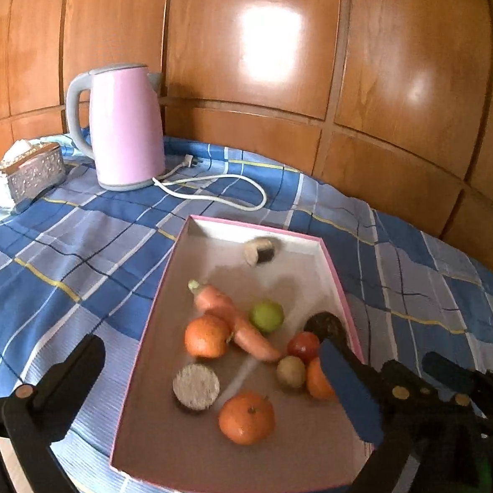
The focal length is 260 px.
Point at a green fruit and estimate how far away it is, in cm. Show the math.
Position in the image: (267, 315)
Edges: (255, 303), (279, 327)
Size in the image = √((279 − 255)² + (327 − 303)²) = 34 px
True size ≈ 3.1 cm
Distance = focal length × true size / size in the image = 260 × 3.1 / 34 = 23.7 cm
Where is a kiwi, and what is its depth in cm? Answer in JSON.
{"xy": [292, 371], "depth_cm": 18.6}
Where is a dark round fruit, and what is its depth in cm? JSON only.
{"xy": [325, 325], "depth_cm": 22.2}
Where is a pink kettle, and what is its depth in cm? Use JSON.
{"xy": [124, 128], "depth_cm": 39.0}
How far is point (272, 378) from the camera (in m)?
0.200
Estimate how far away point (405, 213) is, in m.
0.480
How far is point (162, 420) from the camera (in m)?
0.164
